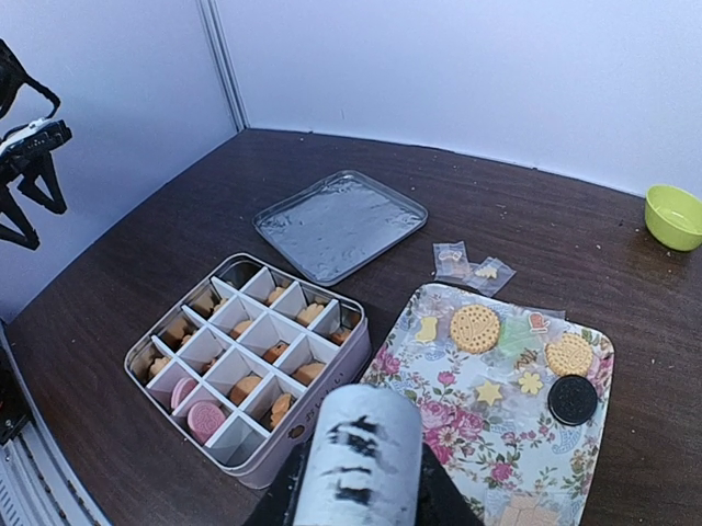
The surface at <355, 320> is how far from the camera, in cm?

Looks like 35.1 centimetres.

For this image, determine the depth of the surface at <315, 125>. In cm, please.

Close to 77.2 centimetres.

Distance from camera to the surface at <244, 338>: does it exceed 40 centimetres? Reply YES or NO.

NO

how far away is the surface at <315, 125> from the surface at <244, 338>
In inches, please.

I get 22.7 inches.

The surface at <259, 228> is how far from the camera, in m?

It's 0.515 metres away.

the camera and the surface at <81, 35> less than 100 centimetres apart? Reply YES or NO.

YES

